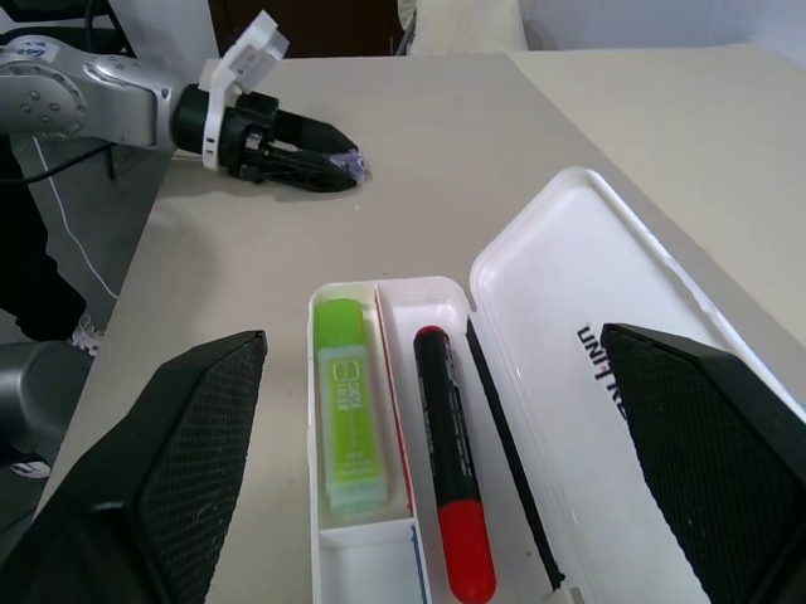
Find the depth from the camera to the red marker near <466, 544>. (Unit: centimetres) It's 18.5 cm away.
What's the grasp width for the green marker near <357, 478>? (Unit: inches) Somewhere near 0.9 in.
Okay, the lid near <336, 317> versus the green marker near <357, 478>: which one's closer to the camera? It looks like the green marker is nearer.
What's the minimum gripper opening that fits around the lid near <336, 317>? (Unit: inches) It measures about 1.0 in.
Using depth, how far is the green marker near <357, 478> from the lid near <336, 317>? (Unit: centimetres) roughly 8.8 cm
